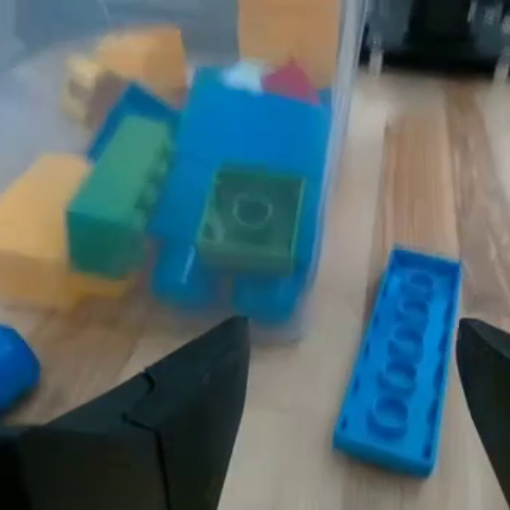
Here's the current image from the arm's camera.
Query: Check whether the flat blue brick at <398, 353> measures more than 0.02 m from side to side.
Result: yes
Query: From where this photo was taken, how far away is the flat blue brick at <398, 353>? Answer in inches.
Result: 6.7
